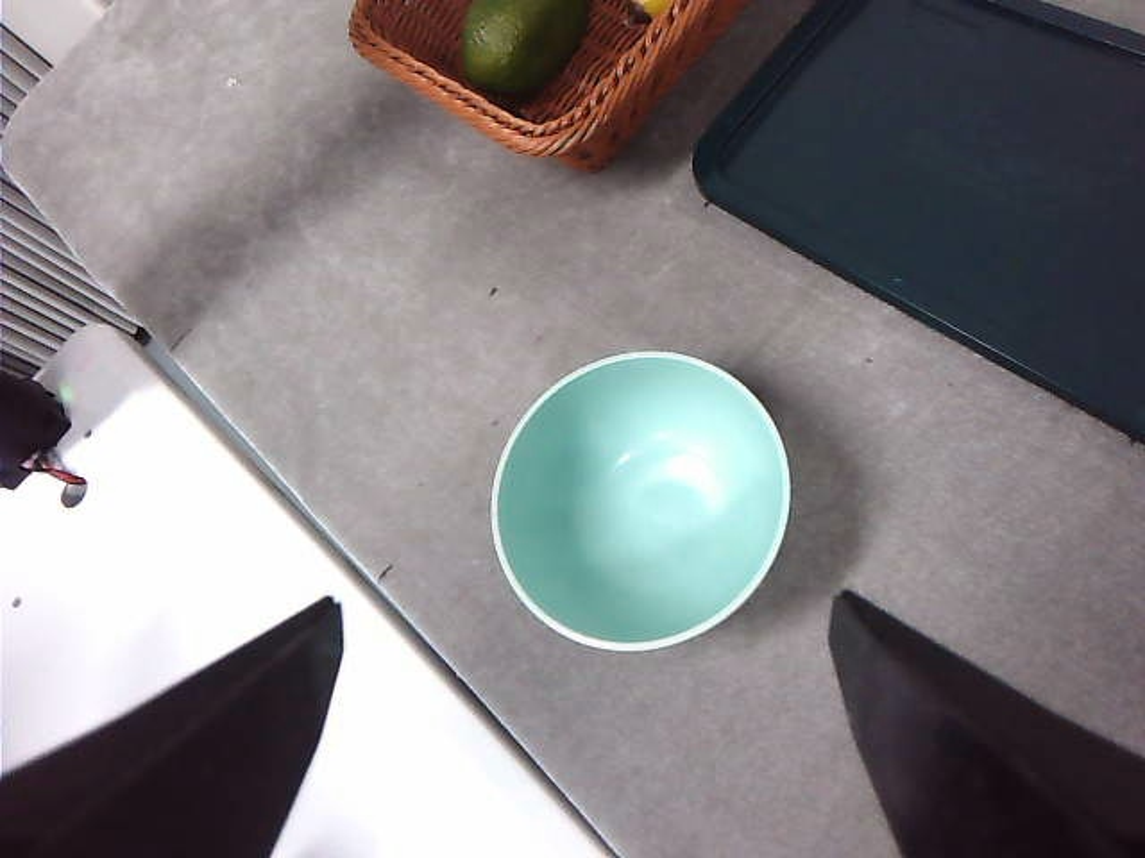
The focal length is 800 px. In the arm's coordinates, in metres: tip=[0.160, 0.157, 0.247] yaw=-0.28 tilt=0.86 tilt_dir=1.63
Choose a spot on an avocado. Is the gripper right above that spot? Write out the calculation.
Avocado: at (517, 34)
Going straight down, the gripper lands at: (791, 730)
Offset right in the picture: about -0.097 m
Offset up in the picture: about 0.333 m
Picture right, in the arm's axes = (cos(yaw), sin(yaw)) = (cos(-0.28), sin(-0.28)) = (0.961, -0.276)
Picture up, in the arm's axes = (-sin(yaw), cos(yaw)) = (0.276, 0.961)
Move = offset right * picture right + offset up * picture up = -0.097 * (0.961, -0.276) + 0.333 * (0.276, 0.961) = (-0.001, 0.347) m
Target = tip + move = (0.160, 0.157) + (-0.001, 0.347) = (0.159, 0.504) m
Length of the move = sqrt((-0.001)^2 + 0.347^2) = 0.347 m
Lined up (within 0.02 m)? 0.347 >= 0.02, so no
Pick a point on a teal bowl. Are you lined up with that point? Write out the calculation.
Teal bowl: at (641, 499)
Going straight down, the gripper lands at: (791, 730)
Offset right in the picture: about -0.055 m
Offset up in the picture: about 0.098 m
Picture right, in the arm's axes = (cos(yaw), sin(yaw)) = (cos(-0.28), sin(-0.28)) = (0.961, -0.276)
Picture up, in the arm's axes = (-sin(yaw), cos(yaw)) = (0.276, 0.961)
Move = offset right * picture right + offset up * picture up = -0.055 * (0.961, -0.276) + 0.098 * (0.276, 0.961) = (-0.026, 0.109) m
Target = tip + move = (0.160, 0.157) + (-0.026, 0.109) = (0.134, 0.266) m
Length of the move = sqrt((-0.026)^2 + 0.109^2) = 0.112 m
Lined up (within 0.02 m)? 0.112 >= 0.02, so no
